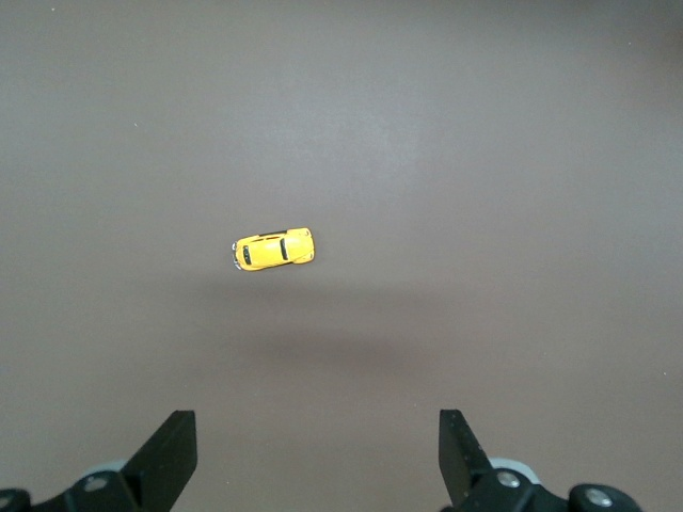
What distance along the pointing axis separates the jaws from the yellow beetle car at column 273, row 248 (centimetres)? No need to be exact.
~38 cm
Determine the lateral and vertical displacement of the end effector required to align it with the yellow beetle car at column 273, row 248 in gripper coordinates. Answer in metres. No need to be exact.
0.08 m left / 0.05 m up
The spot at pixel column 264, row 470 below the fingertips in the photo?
yes
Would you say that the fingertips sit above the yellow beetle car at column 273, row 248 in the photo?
no
